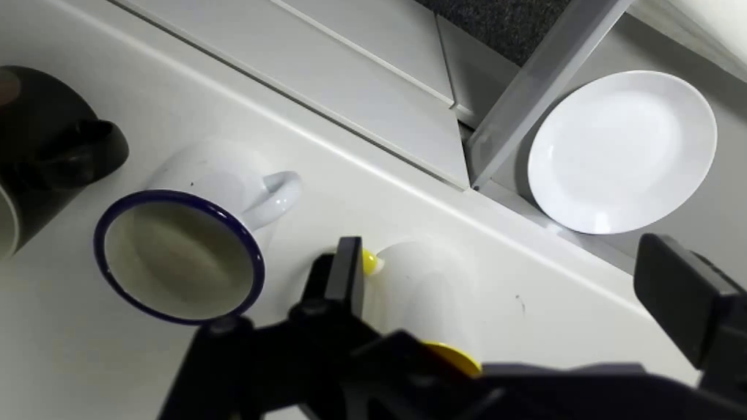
- is the cup located at 184,233 thinner than 4 centimetres across
Write 1 for yes and 0 for no.
- 0
- Which one is farther, camera-wise: the cup located at 184,233 or the white plate? Reply in plain English.
- The white plate, it's more distant.
- Need the cup located at 184,233's length. Reply in plain English.
- 11.3 centimetres or so.
